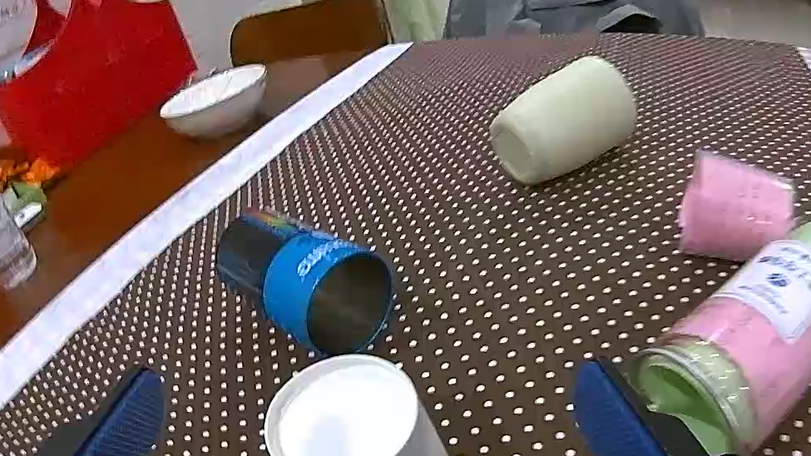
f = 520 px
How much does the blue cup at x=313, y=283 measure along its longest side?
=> 11.6 centimetres
